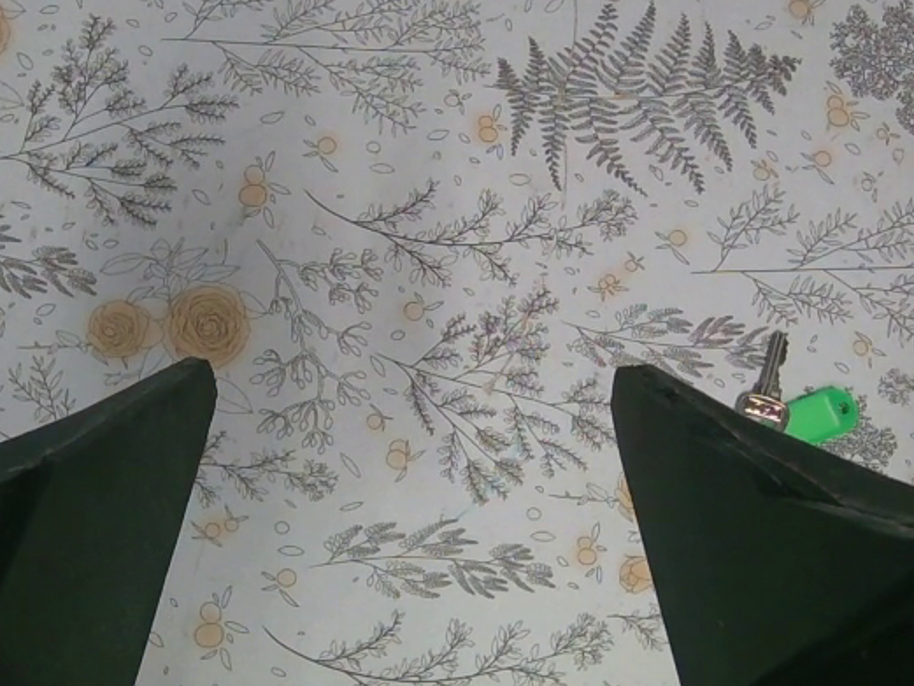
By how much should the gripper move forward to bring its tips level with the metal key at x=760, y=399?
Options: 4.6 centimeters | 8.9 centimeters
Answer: 8.9 centimeters
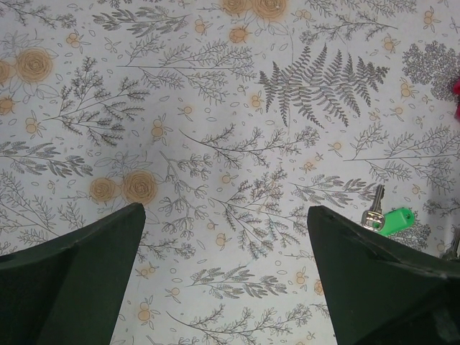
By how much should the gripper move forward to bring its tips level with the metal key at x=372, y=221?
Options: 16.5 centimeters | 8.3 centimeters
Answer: 8.3 centimeters
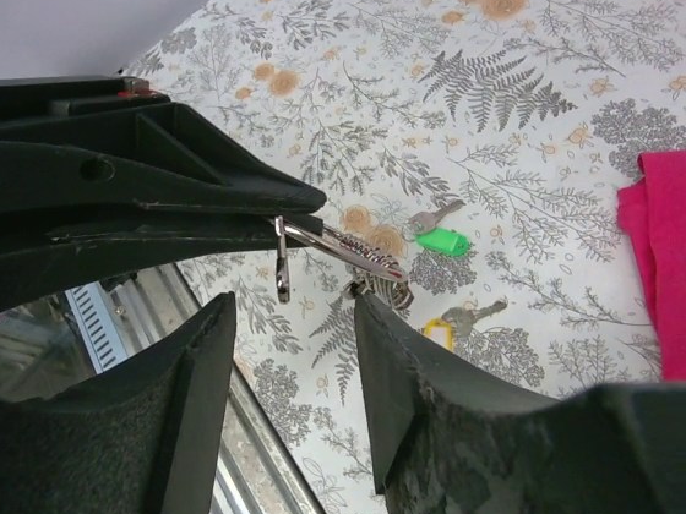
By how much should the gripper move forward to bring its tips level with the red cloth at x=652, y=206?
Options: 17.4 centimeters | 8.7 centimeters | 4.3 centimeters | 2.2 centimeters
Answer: 17.4 centimeters
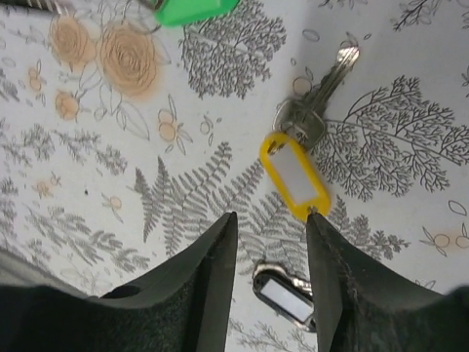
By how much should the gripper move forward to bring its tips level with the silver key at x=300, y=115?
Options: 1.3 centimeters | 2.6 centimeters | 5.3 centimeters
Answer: 5.3 centimeters
